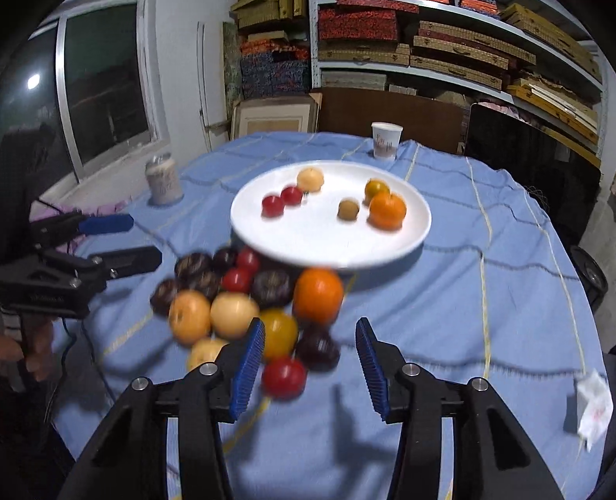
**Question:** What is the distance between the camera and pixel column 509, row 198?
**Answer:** Somewhere near 37.2 cm.

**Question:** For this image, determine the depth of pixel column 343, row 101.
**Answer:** Looks like 121.0 cm.

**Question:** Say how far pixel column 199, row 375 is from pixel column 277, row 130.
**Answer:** Best guess: 156.2 cm.

